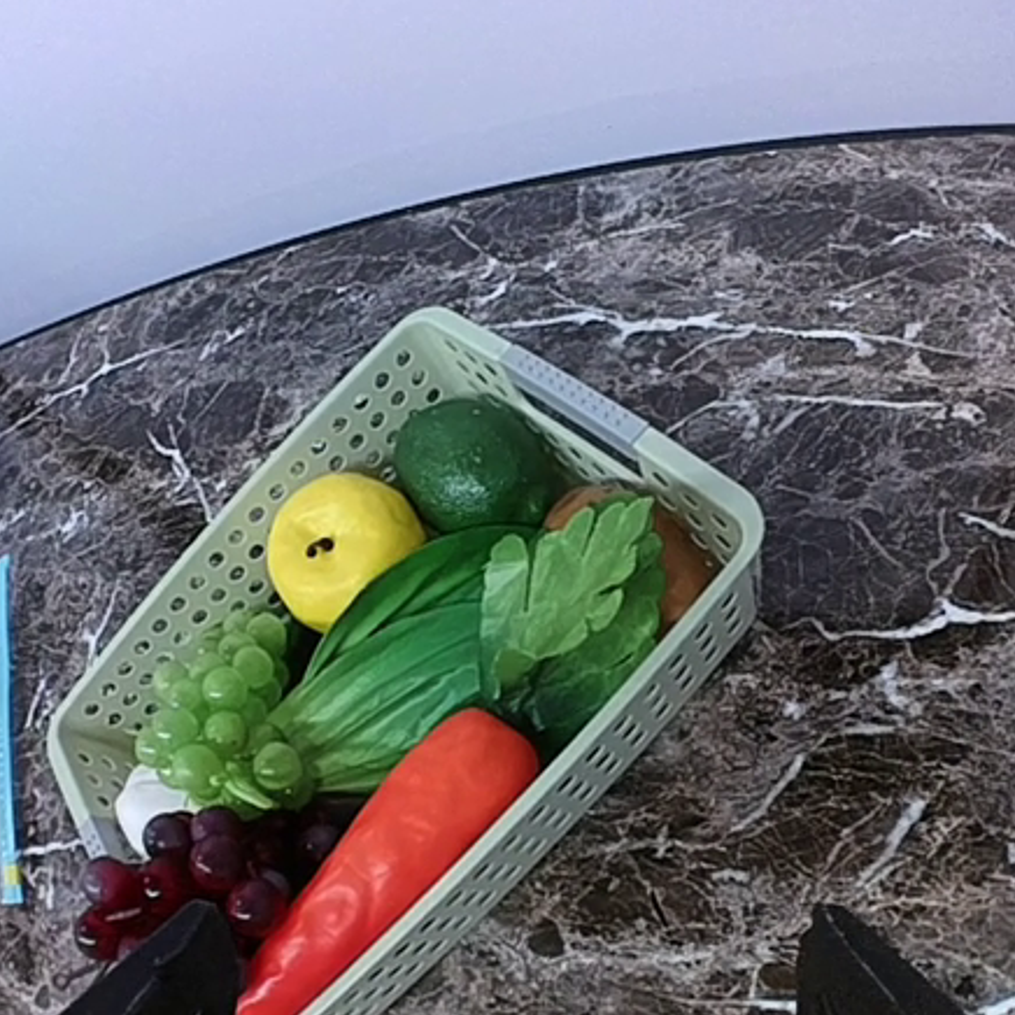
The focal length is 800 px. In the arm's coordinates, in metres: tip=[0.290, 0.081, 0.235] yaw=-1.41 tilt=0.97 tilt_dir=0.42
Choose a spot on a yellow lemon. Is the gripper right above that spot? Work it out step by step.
Yellow lemon: pixel (345, 524)
Spot straight below the gripper: (720, 934)
Offset right in the image ≈ -0.138 m
Offset up in the image ≈ 0.172 m
Image right, in the arm's axes = (cos(yaw), sin(yaw)) = (cos(-1.41), sin(-1.41)) = (0.160, -0.987)
Image up, in the arm's axes = (-sin(yaw), cos(yaw)) = (0.987, 0.160)
Move = offset right × image right + offset up × image up = -0.138 × (0.160, -0.987) + 0.172 × (0.987, 0.160) = (0.148, 0.164) m
Target = tip + move = (0.290, 0.081) + (0.148, 0.164) = (0.438, 0.245) m
Length of the move = √(0.148² + 0.164²) = 0.221 m
Lined up (within 0.02 m)? 0.221 ≥ 0.02, so no
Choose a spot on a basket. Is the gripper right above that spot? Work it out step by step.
Basket: pixel (434, 357)
Spot straight below the gripper: (720, 934)
Offset right in the image ≈ -0.107 m
Offset up in the image ≈ 0.268 m
Image right, in the arm's axes = (cos(yaw), sin(yaw)) = (cos(-1.41), sin(-1.41)) = (0.160, -0.987)
Image up, in the arm's axes = (-sin(yaw), cos(yaw)) = (0.987, 0.160)
Move = offset right × image right + offset up × image up = -0.107 × (0.160, -0.987) + 0.268 × (0.987, 0.160) = (0.247, 0.148) m
Target = tip + move = (0.290, 0.081) + (0.247, 0.148) = (0.537, 0.229) m
Length of the move = √(0.247² + 0.148²) = 0.288 m
Lined up (within 0.02 m)? 0.288 ≥ 0.02, so no
